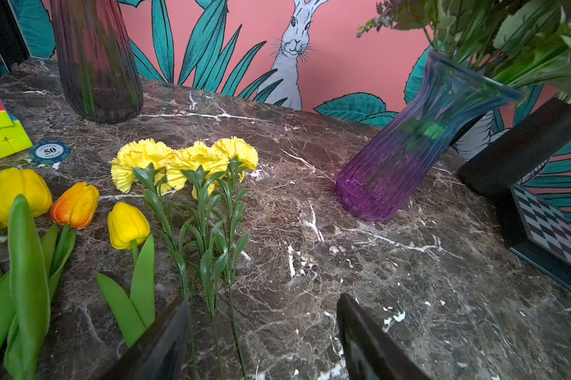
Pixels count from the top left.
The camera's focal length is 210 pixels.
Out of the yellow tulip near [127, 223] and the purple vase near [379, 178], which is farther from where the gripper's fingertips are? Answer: The purple vase
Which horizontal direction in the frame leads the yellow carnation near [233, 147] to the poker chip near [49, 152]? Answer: Left
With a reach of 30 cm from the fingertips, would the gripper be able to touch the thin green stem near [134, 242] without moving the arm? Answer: Yes
